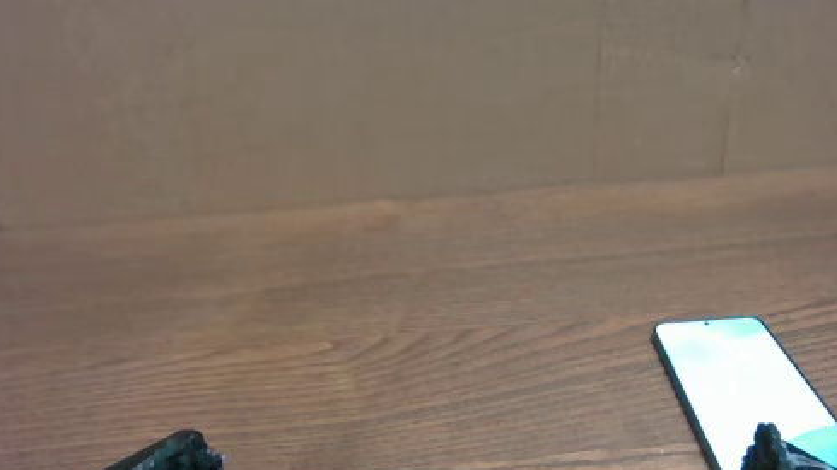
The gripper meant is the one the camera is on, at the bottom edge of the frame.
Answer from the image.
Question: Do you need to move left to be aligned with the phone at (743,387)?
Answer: no

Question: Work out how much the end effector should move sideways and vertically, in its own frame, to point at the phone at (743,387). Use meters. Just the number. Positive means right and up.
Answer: 0.152, -0.134

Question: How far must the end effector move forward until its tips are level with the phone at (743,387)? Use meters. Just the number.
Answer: 0.190

